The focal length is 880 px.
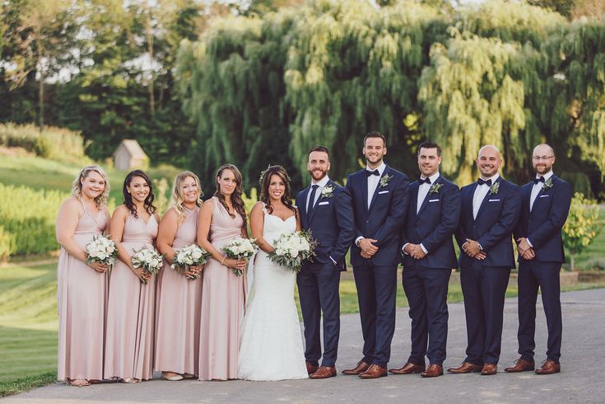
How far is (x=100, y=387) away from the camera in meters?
7.24

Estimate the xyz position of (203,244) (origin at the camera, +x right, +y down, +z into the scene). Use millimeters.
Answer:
(-856, 367, 7613)

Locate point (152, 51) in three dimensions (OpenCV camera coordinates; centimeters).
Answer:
(-827, -829, 4850)

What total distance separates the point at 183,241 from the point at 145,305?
0.64m

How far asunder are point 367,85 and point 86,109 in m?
24.3

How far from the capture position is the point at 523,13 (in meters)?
22.9

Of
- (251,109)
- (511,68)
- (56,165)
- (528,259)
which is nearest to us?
(528,259)

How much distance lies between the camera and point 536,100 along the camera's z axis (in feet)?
71.9

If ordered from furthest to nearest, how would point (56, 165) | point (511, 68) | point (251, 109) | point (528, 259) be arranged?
1. point (56, 165)
2. point (251, 109)
3. point (511, 68)
4. point (528, 259)

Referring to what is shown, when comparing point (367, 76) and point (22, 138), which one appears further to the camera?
point (22, 138)

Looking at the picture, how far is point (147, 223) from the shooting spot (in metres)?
7.73

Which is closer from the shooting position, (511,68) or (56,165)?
(511,68)

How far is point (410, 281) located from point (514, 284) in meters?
9.75

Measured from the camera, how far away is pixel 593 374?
6.99 m

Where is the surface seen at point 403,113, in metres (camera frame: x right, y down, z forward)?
(2.74, -2.39, 23.78)

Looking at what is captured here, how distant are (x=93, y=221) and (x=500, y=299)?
11.5 feet

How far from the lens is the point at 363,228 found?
24.7 ft

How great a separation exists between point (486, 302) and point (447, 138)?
47.3 feet

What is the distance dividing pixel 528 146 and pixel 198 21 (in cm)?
3042

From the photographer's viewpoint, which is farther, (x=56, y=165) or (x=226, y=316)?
(x=56, y=165)

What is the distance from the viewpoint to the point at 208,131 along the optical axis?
1075 inches

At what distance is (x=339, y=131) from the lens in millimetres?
23359

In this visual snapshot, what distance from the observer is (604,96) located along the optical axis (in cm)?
2173
